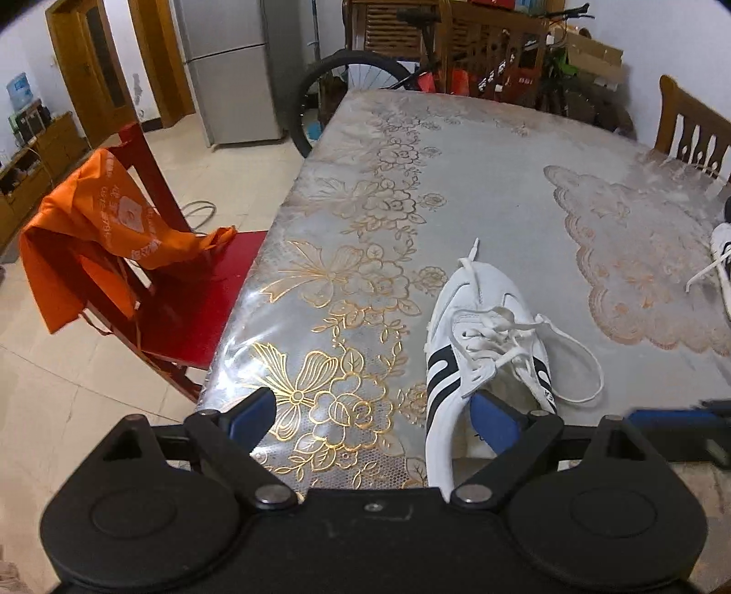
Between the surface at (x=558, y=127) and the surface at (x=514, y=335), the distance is 56 cm.
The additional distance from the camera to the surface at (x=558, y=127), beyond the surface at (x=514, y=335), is 33 cm.
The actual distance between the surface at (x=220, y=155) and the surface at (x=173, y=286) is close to 152 cm.
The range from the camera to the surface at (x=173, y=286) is 74 cm.
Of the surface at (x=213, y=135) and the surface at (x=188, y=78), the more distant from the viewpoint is the surface at (x=213, y=135).
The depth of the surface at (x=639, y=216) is 36 cm.
